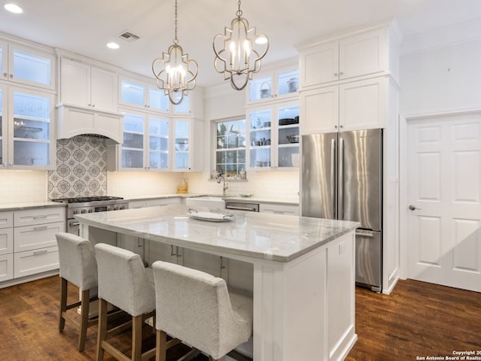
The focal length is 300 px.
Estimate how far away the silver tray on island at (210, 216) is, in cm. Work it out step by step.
Edges: (188, 214), (232, 219)
Actual span: about 36.5 cm
Apparent span = sqrt((232 - 188)^2 + (219 - 214)^2) = 44 px
Depth = focal length * actual span / apparent span = 300 * 36.5 / 44 = 248.9 cm
